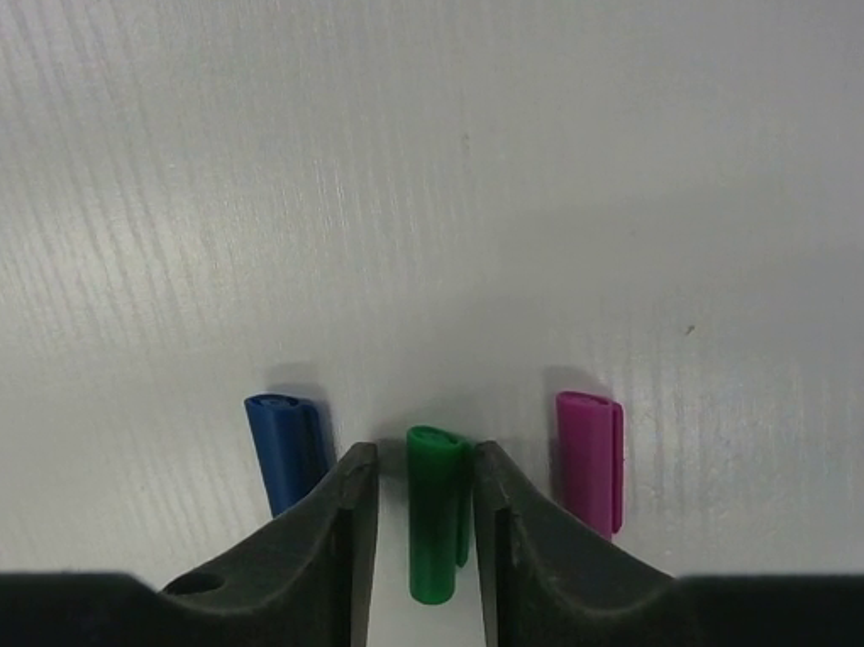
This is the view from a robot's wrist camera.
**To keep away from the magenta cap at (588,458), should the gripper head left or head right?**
left

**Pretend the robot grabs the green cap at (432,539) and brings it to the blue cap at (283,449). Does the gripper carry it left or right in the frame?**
left

